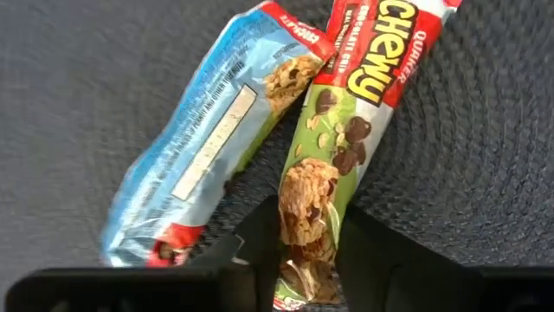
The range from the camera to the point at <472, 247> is 4 inches.
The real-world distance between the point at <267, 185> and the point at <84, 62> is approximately 4 inches.
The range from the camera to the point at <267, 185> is 5 inches.
